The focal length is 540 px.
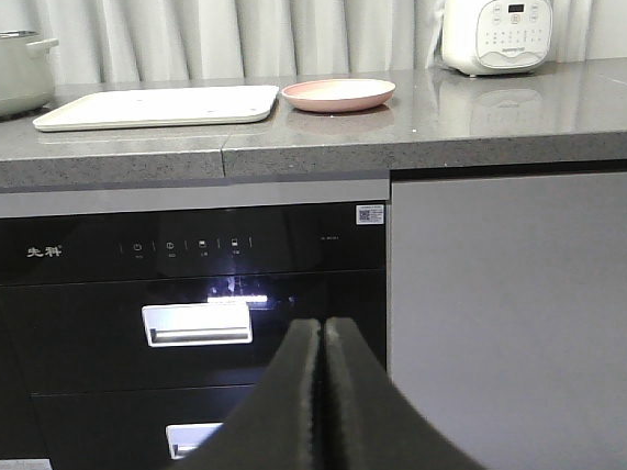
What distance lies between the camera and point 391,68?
1.307 m

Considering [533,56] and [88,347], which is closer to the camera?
[88,347]

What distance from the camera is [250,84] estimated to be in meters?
1.225

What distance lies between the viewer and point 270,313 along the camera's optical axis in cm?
86.0

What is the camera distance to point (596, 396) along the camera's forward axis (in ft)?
2.991

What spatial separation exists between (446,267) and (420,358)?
17.0 centimetres

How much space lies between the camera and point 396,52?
1.292 meters

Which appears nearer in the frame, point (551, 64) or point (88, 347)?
point (88, 347)

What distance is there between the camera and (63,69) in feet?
4.376

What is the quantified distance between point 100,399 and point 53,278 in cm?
23.6

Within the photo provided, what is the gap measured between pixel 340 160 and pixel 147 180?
0.265 m

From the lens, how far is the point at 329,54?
51.24 inches

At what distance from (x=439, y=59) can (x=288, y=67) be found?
1.189 ft

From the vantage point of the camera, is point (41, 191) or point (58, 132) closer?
point (41, 191)

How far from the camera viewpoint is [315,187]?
0.766 m

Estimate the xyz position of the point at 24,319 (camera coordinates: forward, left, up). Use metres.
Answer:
(0.868, 0.449, -0.131)

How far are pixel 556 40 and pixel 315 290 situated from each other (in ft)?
2.902

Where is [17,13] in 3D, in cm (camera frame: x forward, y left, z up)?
(128.2, 69.0, 51.7)

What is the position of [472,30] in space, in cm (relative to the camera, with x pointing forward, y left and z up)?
(107.7, -31.6, 40.7)

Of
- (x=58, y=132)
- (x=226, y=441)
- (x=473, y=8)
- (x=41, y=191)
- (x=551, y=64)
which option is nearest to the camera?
(x=226, y=441)

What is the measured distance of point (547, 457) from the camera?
38.35 inches

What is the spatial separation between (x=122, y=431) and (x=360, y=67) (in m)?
0.939

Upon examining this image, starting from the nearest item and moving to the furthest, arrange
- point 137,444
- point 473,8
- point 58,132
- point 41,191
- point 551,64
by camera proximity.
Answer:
point 41,191
point 58,132
point 137,444
point 473,8
point 551,64
